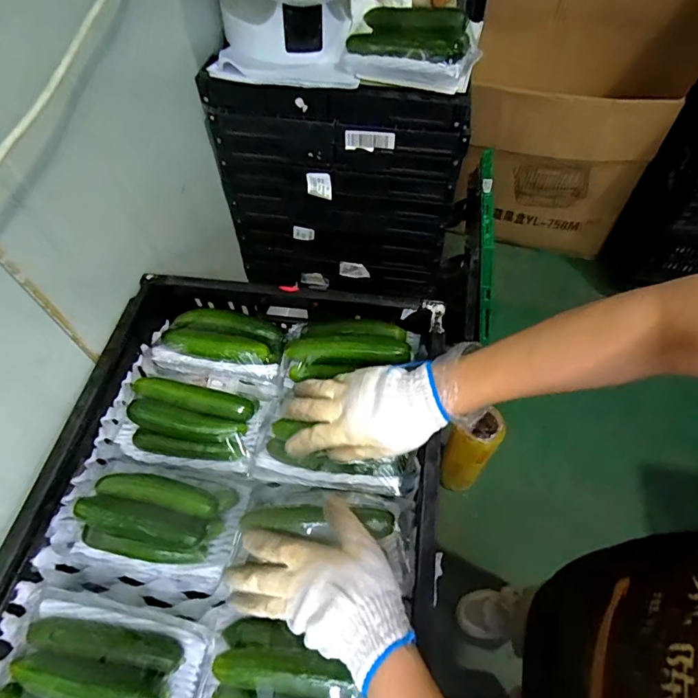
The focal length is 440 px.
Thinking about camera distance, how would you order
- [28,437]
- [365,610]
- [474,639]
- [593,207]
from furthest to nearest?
[593,207] > [474,639] > [28,437] > [365,610]

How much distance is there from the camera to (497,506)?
125.7cm

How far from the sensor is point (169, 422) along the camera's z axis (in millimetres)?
487

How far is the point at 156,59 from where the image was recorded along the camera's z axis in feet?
1.884

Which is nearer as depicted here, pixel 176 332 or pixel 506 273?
pixel 176 332

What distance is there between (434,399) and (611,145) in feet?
4.779

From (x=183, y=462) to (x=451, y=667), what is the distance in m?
0.947

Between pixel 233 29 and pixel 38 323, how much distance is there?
537mm

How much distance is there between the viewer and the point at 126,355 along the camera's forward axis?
55.7cm

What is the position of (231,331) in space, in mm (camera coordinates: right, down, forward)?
(-152, -23, 570)

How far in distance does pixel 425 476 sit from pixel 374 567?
111 mm

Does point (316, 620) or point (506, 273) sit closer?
point (316, 620)

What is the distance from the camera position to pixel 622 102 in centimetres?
125.0

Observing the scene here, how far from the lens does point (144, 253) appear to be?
0.594m

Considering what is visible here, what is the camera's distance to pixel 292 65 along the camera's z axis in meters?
0.667

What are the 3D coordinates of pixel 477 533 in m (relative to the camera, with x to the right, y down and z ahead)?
(0.360, 0.515, 1.238)

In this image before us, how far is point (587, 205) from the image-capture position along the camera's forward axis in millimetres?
1546

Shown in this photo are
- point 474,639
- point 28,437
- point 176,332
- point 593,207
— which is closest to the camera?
point 28,437

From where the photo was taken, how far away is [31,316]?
16.74 inches

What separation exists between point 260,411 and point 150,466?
0.138 metres

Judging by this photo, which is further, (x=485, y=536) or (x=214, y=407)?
(x=485, y=536)

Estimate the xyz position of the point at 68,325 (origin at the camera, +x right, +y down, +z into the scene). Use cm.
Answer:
(-29.8, -2.5, 47.0)

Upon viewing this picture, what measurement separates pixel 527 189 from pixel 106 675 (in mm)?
1696
